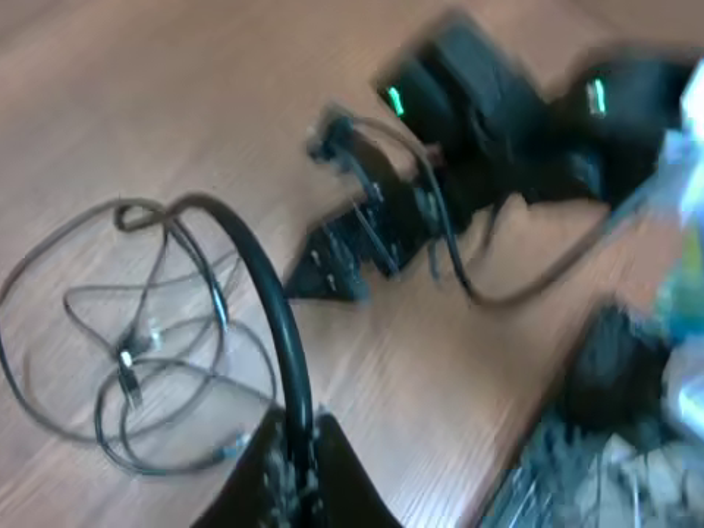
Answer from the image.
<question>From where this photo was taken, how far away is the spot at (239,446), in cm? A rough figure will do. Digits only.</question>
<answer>46</answer>
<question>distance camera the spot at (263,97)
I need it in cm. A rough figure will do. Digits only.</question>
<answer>59</answer>
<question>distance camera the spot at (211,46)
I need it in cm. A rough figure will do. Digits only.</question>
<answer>59</answer>
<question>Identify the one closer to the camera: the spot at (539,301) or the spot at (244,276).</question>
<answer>spot at (244,276)</answer>
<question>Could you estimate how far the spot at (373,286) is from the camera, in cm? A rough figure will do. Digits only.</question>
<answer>55</answer>
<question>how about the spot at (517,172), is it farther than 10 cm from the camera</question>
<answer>yes</answer>
